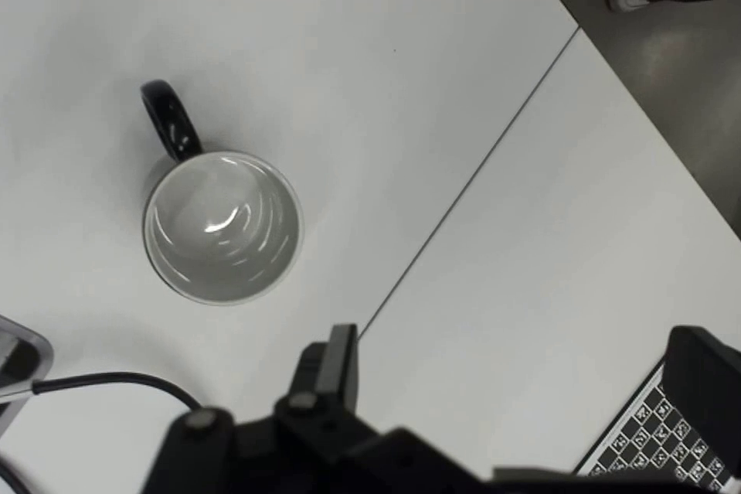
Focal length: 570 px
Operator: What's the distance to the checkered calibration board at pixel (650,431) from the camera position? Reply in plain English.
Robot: The camera depth at the checkered calibration board at pixel (650,431) is 628 mm.
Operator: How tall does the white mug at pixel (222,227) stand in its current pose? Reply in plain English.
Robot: The white mug at pixel (222,227) rises 69 mm from the table.
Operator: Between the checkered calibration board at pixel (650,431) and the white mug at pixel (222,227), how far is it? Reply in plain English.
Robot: The segment joining the white mug at pixel (222,227) and the checkered calibration board at pixel (650,431) has a length of 505 mm.
